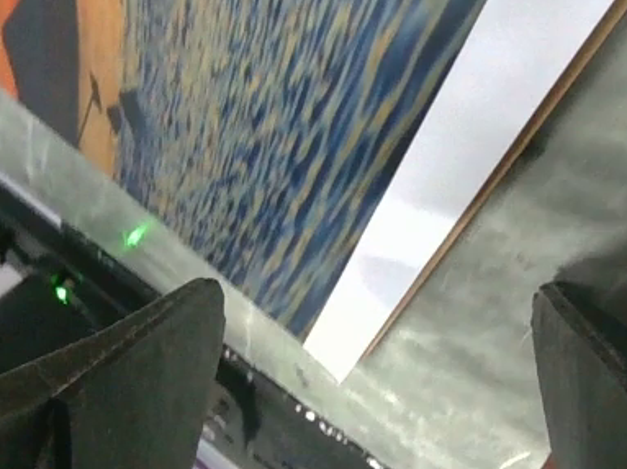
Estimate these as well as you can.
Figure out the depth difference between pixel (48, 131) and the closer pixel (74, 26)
7 cm.
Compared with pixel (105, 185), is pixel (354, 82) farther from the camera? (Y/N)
N.
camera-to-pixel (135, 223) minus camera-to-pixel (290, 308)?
4 cm.
